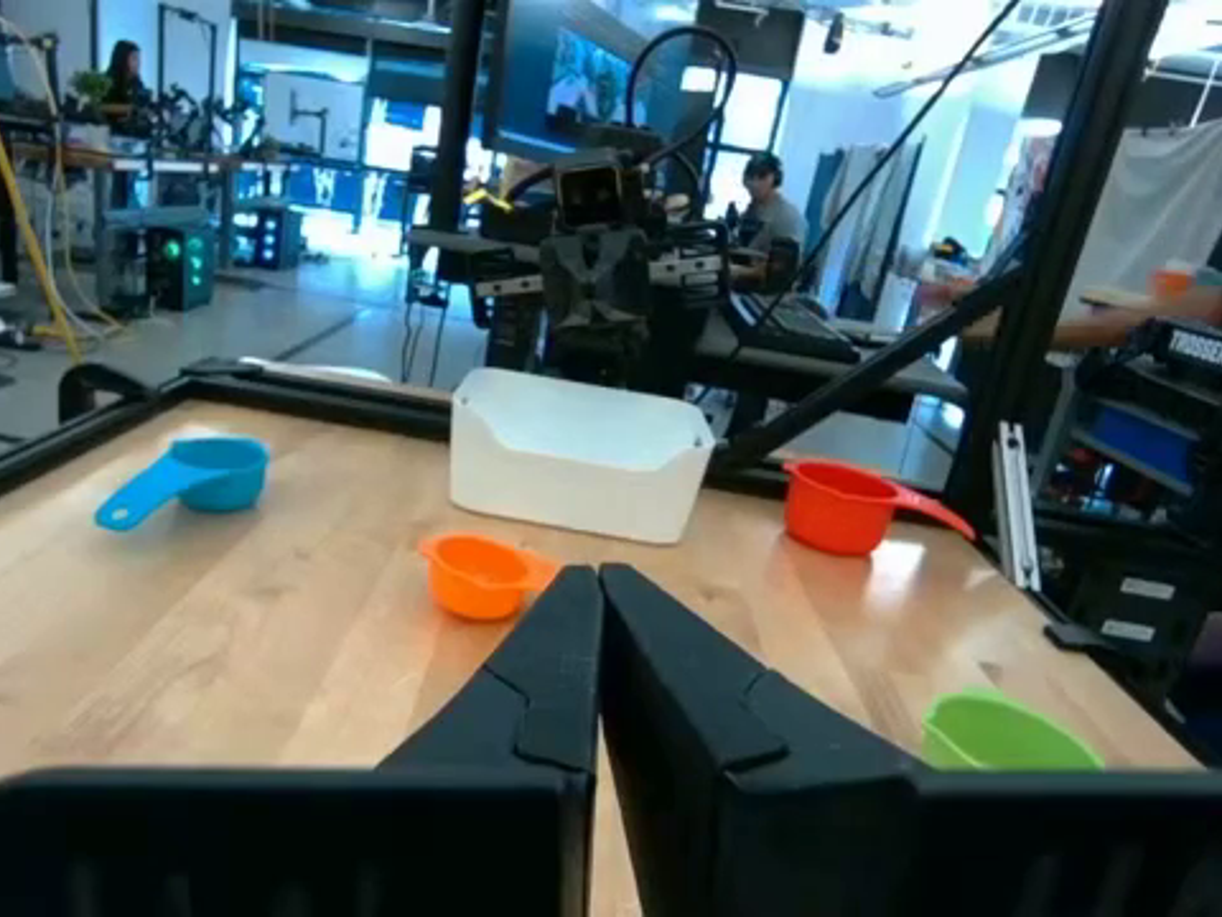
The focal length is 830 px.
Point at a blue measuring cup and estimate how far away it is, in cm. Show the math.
Pixel: (204, 472)
Edge pixels: (116, 492), (266, 465)
Apparent size = √((266 − 116)² + (492 − 465)²) = 152 px
Actual size ≈ 9.6 cm
Depth = focal length × actual size ÷ apparent size = 830 × 9.6 ÷ 152 = 52.4 cm
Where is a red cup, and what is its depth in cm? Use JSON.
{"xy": [846, 500], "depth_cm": 63.0}
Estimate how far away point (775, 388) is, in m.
1.091
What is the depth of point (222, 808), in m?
0.035
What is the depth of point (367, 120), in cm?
485.5
